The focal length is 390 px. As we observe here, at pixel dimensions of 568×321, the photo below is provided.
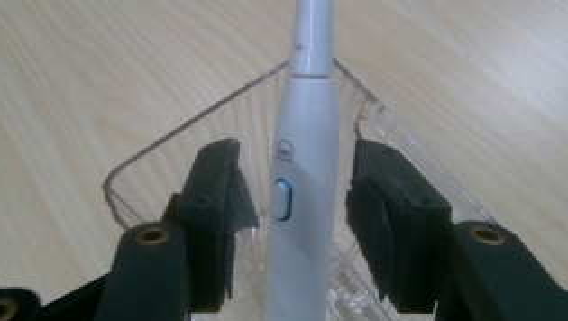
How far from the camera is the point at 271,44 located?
29.3 cm

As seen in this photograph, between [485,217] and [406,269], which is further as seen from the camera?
[485,217]

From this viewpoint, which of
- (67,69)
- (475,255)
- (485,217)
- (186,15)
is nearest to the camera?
(475,255)

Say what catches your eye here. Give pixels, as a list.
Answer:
- handle (296,226)

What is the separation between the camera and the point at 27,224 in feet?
0.733

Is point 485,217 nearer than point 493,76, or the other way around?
point 485,217

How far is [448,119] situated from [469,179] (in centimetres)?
4.3

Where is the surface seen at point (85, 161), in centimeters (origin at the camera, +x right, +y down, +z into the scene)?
(-12.7, 0.1, 24.4)

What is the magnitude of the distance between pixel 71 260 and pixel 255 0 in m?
0.232

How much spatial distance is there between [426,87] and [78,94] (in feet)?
0.805

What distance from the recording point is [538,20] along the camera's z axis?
0.313 m

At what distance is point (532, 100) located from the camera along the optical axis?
277mm

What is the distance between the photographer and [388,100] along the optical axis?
27.3 cm

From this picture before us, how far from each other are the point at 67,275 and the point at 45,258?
17 mm

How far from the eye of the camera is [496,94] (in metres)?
0.279

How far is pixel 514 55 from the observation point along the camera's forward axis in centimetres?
29.6

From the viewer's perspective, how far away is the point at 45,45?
0.285 metres

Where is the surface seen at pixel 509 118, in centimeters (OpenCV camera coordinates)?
(15.0, -2.9, 27.0)
